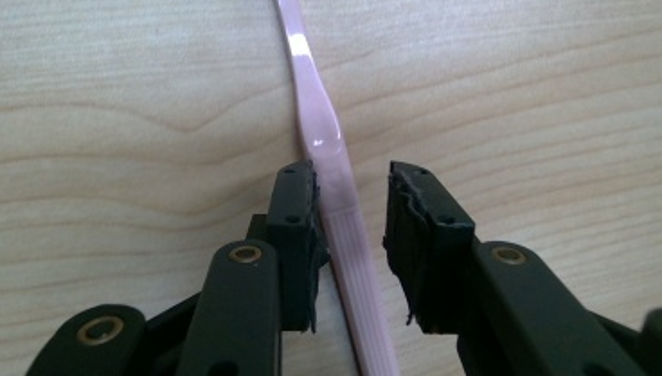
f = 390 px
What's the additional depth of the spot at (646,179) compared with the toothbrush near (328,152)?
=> About 1.2 inches.
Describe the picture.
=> A black two-jawed gripper is open around a slim, pale pink handle, which looks like a toothbrush's, lying on a light wood-grain surface.
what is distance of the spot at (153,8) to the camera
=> 4.1 inches from the camera.
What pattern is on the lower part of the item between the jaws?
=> It has fine parallel ridges running along its length.
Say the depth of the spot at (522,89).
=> Roughly 5.2 inches from the viewpoint.
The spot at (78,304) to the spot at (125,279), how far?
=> Somewhere around 0.6 inches.
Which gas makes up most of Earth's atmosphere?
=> Nitrogen
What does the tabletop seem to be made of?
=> Wood or wood laminate
